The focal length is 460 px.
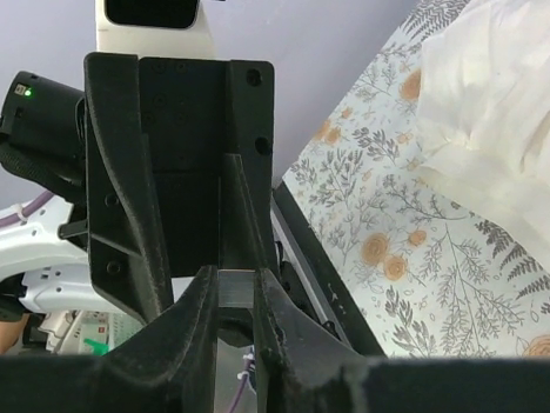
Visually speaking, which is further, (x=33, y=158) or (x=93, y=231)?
(x=33, y=158)

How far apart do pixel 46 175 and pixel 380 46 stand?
57.5 centimetres

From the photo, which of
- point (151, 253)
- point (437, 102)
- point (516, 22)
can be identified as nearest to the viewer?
point (151, 253)

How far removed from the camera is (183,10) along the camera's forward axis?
207mm

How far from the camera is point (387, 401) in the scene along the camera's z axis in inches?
1.27

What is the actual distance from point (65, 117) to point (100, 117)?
3.75 inches

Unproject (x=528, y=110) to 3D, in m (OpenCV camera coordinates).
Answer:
(0.205, -0.078, 0.391)

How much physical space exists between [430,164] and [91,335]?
2.426 feet

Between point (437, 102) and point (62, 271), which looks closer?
point (62, 271)

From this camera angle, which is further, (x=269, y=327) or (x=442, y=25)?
(x=442, y=25)

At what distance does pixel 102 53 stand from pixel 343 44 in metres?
0.598

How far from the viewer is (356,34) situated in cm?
71.8

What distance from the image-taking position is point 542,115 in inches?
15.05

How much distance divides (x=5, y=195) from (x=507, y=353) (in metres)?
0.700

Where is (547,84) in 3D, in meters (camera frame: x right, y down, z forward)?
(0.218, -0.098, 0.388)

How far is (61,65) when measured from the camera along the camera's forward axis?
61.3 centimetres

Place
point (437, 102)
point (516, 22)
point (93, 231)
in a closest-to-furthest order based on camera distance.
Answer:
point (93, 231)
point (516, 22)
point (437, 102)

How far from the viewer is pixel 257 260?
0.162m

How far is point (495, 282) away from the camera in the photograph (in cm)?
40.8

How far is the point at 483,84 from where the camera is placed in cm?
48.0

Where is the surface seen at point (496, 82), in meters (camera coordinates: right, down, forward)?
(0.202, -0.113, 0.439)

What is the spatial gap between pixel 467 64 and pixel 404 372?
542mm

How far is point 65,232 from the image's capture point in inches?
13.32
